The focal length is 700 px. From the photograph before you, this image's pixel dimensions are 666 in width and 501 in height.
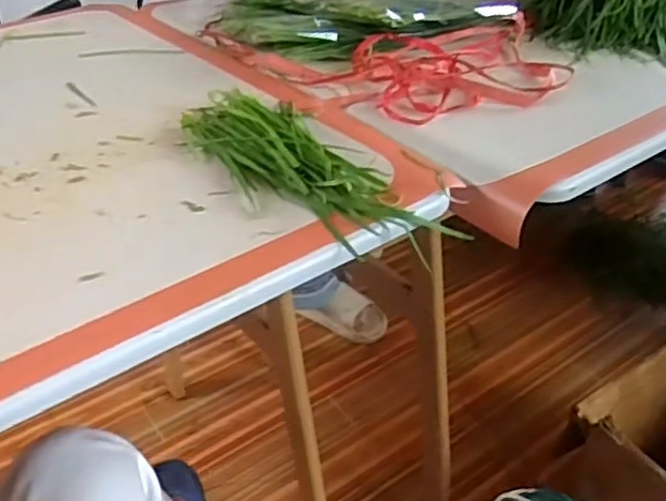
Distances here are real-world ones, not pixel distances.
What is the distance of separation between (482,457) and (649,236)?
757 millimetres

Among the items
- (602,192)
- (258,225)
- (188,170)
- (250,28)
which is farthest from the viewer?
(602,192)

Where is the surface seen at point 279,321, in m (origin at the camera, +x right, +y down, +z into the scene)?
(-0.064, 0.085, 0.845)

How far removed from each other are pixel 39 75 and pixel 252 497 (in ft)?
2.49

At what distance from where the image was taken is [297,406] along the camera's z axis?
90.8 centimetres

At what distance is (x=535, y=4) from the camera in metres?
0.96

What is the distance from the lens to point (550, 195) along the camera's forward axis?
0.60 metres

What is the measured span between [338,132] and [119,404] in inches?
33.12

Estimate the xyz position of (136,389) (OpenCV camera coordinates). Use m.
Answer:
(-0.370, 0.259, 1.335)

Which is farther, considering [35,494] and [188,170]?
[188,170]

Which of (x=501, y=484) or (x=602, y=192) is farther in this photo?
(x=602, y=192)

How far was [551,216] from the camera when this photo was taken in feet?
5.63

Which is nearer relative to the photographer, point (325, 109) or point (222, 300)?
point (222, 300)

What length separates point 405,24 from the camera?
857 mm

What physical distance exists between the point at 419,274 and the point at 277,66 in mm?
325

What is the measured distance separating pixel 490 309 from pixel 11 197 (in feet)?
3.66

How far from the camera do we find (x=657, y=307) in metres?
1.59

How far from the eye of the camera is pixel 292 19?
88.4cm

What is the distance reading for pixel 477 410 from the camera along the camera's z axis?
52.38 inches

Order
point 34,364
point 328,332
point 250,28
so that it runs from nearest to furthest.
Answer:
point 34,364 < point 250,28 < point 328,332

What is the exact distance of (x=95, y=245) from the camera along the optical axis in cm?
55.3

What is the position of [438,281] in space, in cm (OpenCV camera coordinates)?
(13.3, 3.8, 87.7)

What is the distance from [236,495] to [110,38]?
75.9 centimetres
